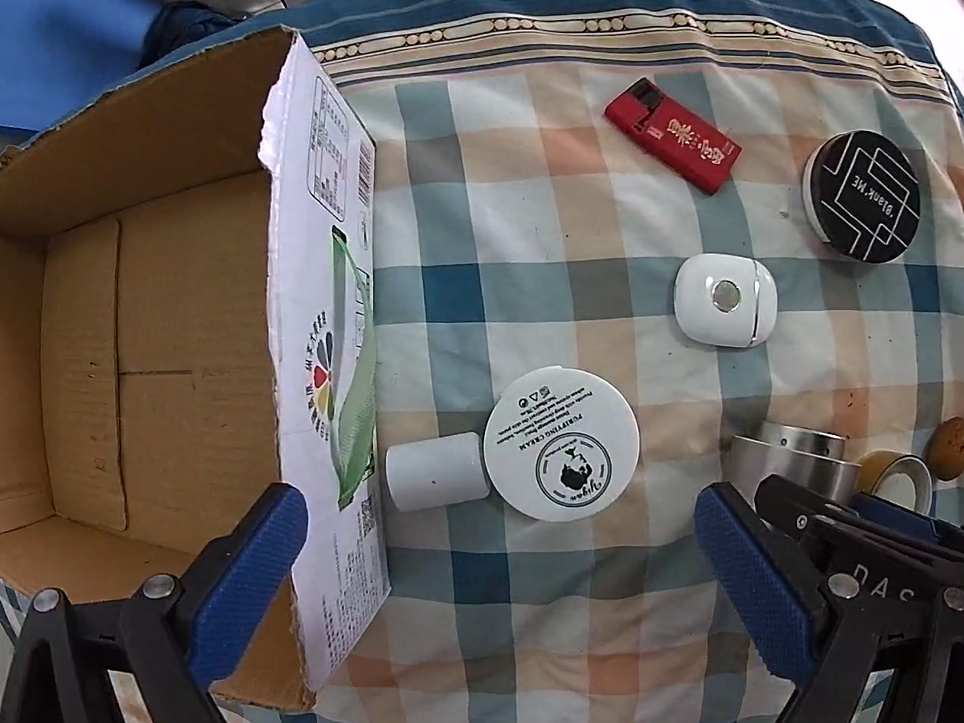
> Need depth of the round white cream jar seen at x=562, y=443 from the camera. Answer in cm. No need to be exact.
19 cm
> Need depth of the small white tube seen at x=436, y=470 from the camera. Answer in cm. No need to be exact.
20 cm
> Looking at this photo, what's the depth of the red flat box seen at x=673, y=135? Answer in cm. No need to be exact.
21 cm
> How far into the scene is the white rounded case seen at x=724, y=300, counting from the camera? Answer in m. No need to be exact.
0.20 m
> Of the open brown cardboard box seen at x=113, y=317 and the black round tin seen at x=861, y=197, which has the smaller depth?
the black round tin
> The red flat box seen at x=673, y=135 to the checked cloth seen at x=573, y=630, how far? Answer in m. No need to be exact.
0.27 m
